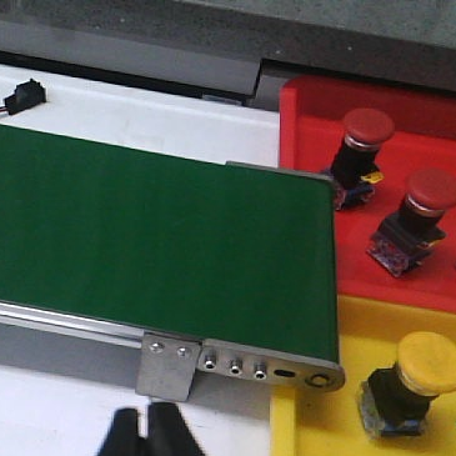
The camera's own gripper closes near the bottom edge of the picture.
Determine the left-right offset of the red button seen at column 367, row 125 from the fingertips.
Right: 16.3cm.

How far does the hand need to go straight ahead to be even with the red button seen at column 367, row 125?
37.6cm.

